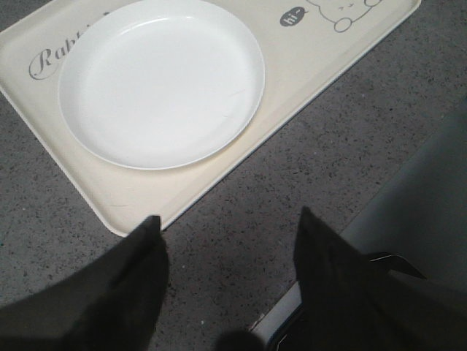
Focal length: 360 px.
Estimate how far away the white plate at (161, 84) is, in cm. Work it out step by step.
Actual span ~ 18.3 cm
Edge pixels: (59, 84), (263, 84)
Span in pixels = 263 - 59 = 204 px
Distance = focal length * actual span / span in pixels = 360 * 18.3 / 204 = 32.3 cm
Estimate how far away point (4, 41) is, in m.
0.362
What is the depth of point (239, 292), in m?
0.263
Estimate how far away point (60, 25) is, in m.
0.375
